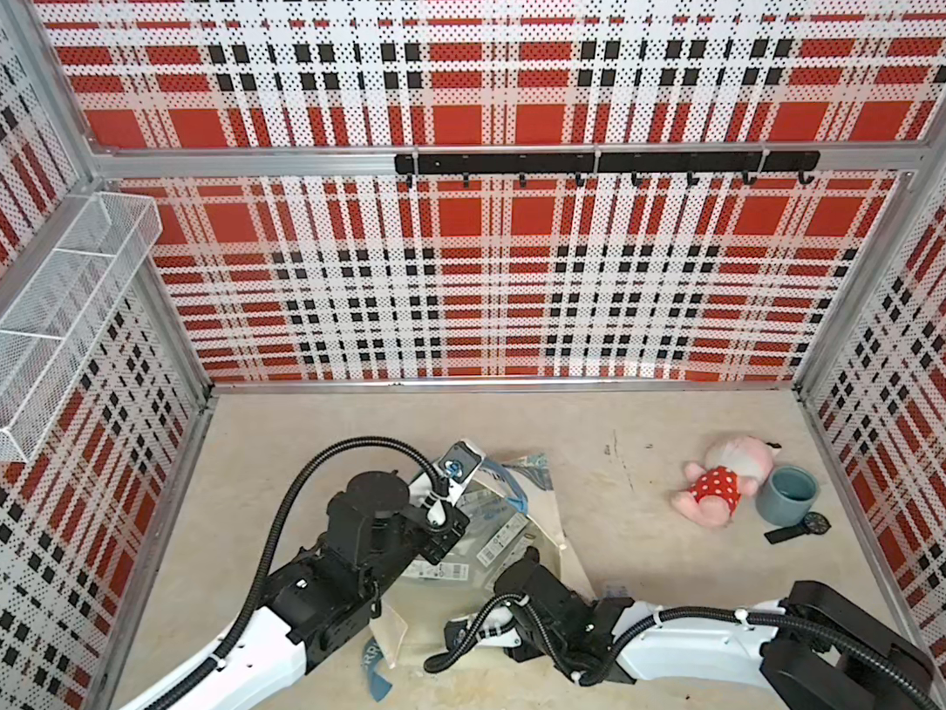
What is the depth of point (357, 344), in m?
1.231
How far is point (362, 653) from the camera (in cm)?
89.5
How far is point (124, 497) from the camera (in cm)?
102.7
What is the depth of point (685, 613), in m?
0.587
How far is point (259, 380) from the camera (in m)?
1.282
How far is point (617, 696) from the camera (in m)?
0.863
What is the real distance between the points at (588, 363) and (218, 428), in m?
0.720
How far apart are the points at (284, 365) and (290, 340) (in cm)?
6.7
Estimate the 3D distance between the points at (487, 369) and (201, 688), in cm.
90.0
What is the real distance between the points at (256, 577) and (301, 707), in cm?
39.8
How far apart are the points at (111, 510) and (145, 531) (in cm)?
11.5
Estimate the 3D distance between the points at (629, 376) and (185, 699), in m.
1.017
